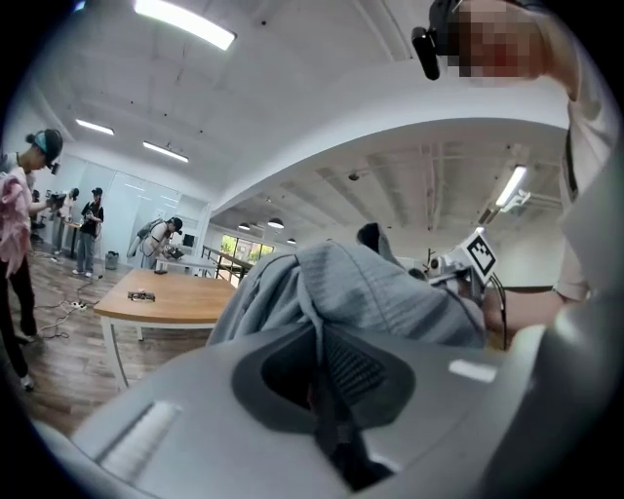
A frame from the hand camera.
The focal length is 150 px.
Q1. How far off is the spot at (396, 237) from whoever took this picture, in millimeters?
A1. 5998 millimeters

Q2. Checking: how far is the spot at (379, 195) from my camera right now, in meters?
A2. 4.256 meters

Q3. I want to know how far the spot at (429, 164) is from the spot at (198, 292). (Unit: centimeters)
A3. 400.1 centimeters

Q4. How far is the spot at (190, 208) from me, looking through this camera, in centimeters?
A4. 408.1 centimeters

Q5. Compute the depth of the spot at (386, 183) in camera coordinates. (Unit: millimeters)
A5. 3550 millimeters

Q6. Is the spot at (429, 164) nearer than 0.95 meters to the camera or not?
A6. no

